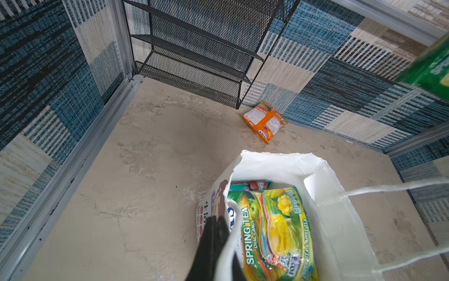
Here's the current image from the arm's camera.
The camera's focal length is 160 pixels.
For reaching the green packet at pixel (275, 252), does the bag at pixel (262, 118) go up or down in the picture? down
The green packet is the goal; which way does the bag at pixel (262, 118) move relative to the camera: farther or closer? closer
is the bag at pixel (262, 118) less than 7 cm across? nope
